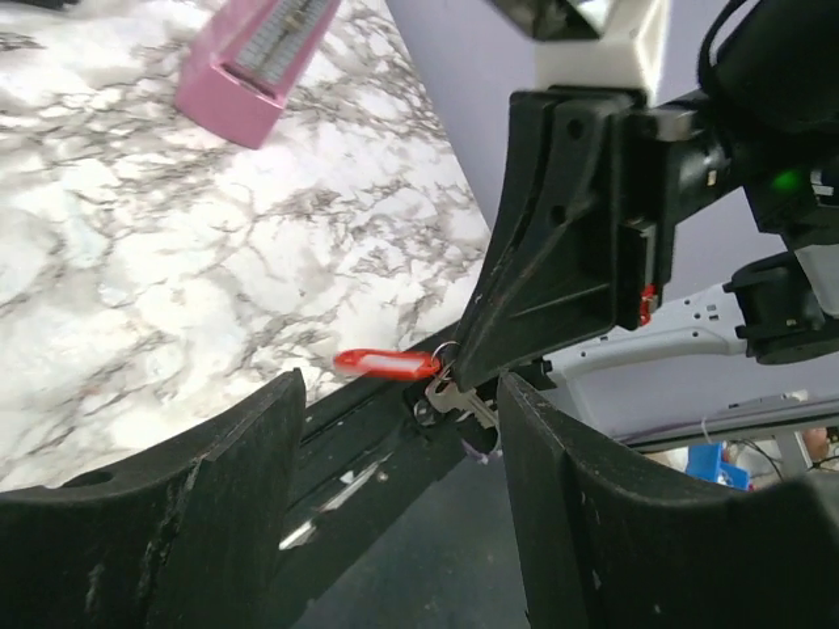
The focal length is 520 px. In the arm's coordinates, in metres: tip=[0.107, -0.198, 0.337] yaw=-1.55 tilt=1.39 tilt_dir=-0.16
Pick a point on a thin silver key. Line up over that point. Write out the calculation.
Thin silver key: pixel (443, 396)
Going straight down, the gripper lands at: (92, 488)
Gap right in the picture ≈ 0.069 m
Gap up in the picture ≈ 0.022 m
Picture right, in the arm's axes = (cos(yaw), sin(yaw)) = (cos(-1.55), sin(-1.55)) = (0.021, -1.000)
Picture up, in the arm's axes = (-sin(yaw), cos(yaw)) = (1.000, 0.021)
Move = gap right × picture right + gap up × picture up = 0.069 × (0.021, -1.000) + 0.022 × (1.000, 0.021) = (0.023, -0.069) m
Target = tip + move = (0.107, -0.198) + (0.023, -0.069) = (0.130, -0.267) m
Length of the move = √(0.023² + (-0.069)²) = 0.073 m
Lined up before moving (within 0.02 m)? 0.073 ≥ 0.02, so no
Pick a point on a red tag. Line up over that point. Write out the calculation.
Red tag: pixel (376, 363)
Going straight down, the gripper lands at: (92, 488)
Gap right in the picture ≈ 0.035 m
Gap up in the picture ≈ 0.030 m
Picture right, in the arm's axes = (cos(yaw), sin(yaw)) = (cos(-1.55), sin(-1.55)) = (0.021, -1.000)
Picture up, in the arm's axes = (-sin(yaw), cos(yaw)) = (1.000, 0.021)
Move = gap right × picture right + gap up × picture up = 0.035 × (0.021, -1.000) + 0.030 × (1.000, 0.021) = (0.031, -0.034) m
Target = tip + move = (0.107, -0.198) + (0.031, -0.034) = (0.138, -0.232) m
Length of the move = √(0.031² + (-0.034)²) = 0.046 m
Lined up before moving (within 0.02 m)? 0.046 ≥ 0.02, so no
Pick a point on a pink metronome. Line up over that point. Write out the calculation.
Pink metronome: pixel (254, 49)
Going straight down, the gripper lands at: (92, 488)
Gap right in the picture ≈ 0.015 m
Gap up in the picture ≈ 0.377 m
Picture right, in the arm's axes = (cos(yaw), sin(yaw)) = (cos(-1.55), sin(-1.55)) = (0.021, -1.000)
Picture up, in the arm's axes = (-sin(yaw), cos(yaw)) = (1.000, 0.021)
Move = gap right × picture right + gap up × picture up = 0.015 × (0.021, -1.000) + 0.377 × (1.000, 0.021) = (0.377, -0.007) m
Target = tip + move = (0.107, -0.198) + (0.377, -0.007) = (0.484, -0.205) m
Length of the move = √(0.377² + (-0.007)²) = 0.377 m
Lined up before moving (within 0.02 m)? 0.377 ≥ 0.02, so no
